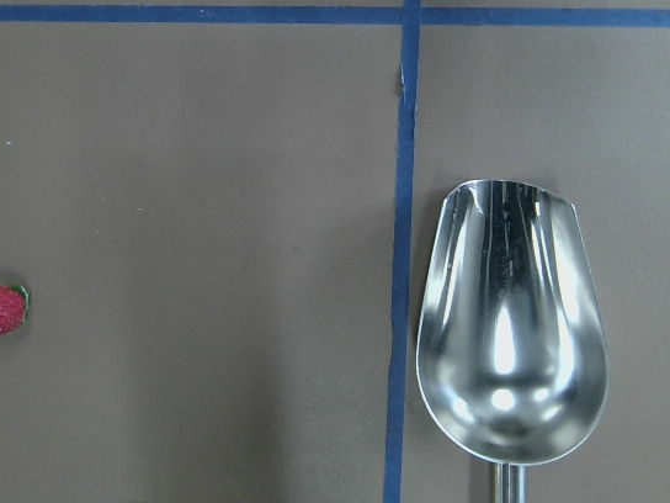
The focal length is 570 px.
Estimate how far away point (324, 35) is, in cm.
33.6
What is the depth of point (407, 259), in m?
0.338
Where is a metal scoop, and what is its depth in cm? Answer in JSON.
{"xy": [512, 355], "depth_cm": 31.1}
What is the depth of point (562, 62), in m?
0.328
